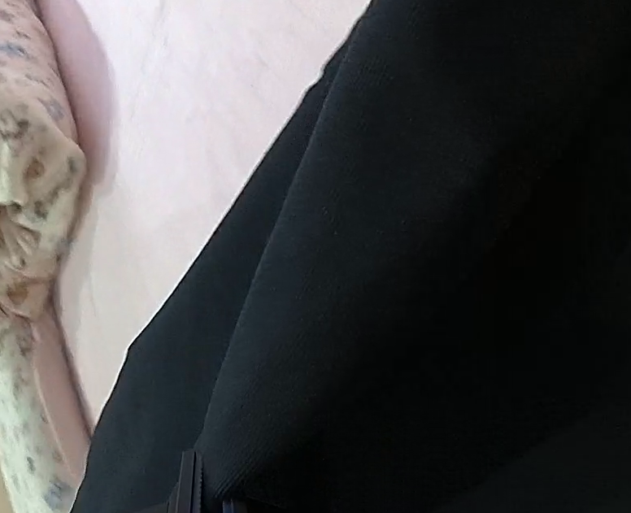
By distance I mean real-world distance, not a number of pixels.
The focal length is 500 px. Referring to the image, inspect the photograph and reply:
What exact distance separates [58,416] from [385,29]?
65.9cm

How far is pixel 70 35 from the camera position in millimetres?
521

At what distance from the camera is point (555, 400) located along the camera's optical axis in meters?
0.15

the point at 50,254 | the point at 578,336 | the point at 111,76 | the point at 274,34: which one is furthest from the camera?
the point at 50,254

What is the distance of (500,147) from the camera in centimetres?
11.8

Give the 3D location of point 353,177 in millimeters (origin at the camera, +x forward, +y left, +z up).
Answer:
(123, -10, 19)

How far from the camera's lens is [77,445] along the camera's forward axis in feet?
1.92

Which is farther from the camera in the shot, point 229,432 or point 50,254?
point 50,254

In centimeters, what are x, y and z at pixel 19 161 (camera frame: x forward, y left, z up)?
(42.8, 28.2, 10.5)

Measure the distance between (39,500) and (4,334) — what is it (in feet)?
0.84

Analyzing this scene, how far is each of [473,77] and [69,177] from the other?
46.9cm

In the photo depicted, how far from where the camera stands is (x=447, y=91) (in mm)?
119

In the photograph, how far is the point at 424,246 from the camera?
0.12 meters

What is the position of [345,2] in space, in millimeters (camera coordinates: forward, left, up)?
(214, -19, 119)

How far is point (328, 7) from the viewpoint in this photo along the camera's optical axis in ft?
0.73

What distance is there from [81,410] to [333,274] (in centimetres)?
64.8

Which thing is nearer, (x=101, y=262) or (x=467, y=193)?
(x=467, y=193)

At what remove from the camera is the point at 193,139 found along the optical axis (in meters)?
0.33

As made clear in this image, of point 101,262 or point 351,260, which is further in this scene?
point 101,262

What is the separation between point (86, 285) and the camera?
55.4 centimetres

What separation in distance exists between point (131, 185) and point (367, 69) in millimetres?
345

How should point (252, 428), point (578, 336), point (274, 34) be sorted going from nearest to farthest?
point (252, 428) → point (578, 336) → point (274, 34)

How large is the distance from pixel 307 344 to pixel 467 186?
0.178 ft
